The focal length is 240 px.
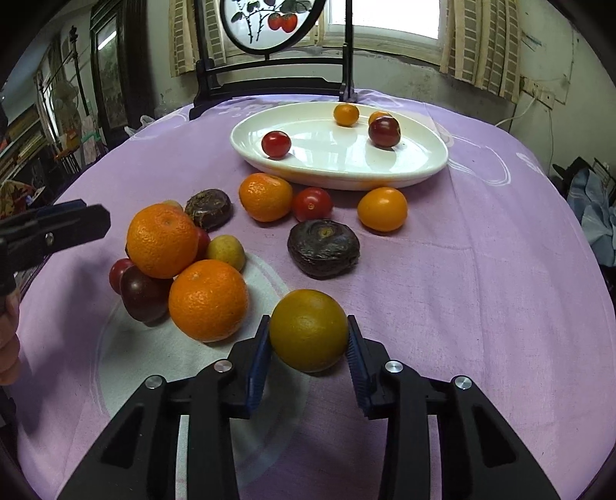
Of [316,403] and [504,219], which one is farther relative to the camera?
[504,219]

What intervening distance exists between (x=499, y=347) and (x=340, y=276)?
12.3 cm

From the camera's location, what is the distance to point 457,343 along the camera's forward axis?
0.389ft

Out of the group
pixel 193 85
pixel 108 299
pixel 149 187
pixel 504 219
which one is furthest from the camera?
pixel 193 85

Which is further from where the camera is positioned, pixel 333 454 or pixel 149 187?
pixel 149 187

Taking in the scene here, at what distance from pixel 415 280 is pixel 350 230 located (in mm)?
56

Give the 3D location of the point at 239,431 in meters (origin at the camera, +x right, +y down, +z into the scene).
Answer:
(-0.035, 0.086, 0.094)

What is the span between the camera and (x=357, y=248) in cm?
14.3

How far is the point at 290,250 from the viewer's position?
151 mm

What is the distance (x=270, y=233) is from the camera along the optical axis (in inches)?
7.02

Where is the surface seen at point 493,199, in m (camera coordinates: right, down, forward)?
(0.209, -0.071, 0.202)

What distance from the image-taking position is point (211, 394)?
6.1 cm

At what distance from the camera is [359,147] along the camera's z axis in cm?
26.3

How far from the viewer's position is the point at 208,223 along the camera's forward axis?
0.176 meters

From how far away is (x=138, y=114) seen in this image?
100.3cm

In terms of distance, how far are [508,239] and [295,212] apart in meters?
0.202

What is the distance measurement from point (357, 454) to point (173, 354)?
117 millimetres

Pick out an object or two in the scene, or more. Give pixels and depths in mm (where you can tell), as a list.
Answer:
- greenish-yellow fruit [309, 330]: 96 mm
- purple-clothed bench [481, 277]: 146 mm
- white dish [424, 169]
